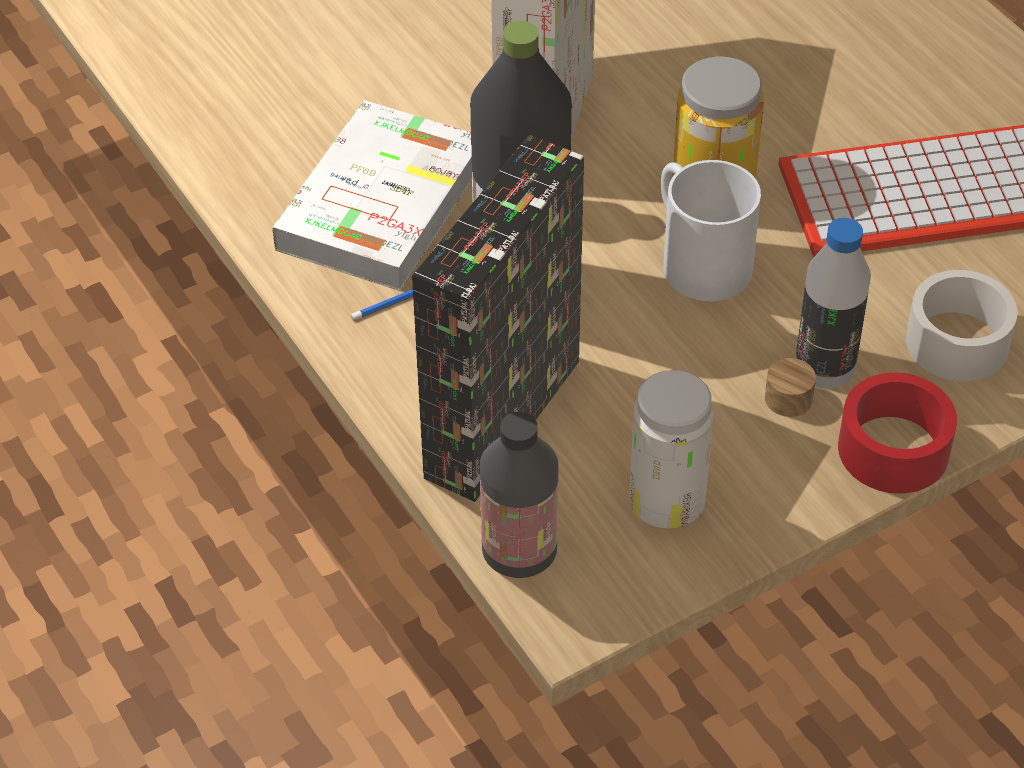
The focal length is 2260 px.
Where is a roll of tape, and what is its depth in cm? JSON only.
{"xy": [965, 300], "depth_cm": 209.1}
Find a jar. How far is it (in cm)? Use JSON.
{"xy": [719, 113], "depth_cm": 207.9}
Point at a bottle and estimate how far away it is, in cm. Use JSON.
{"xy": [834, 305], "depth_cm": 196.2}
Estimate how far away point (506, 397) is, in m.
1.930
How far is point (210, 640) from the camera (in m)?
2.717
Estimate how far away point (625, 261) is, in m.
2.150
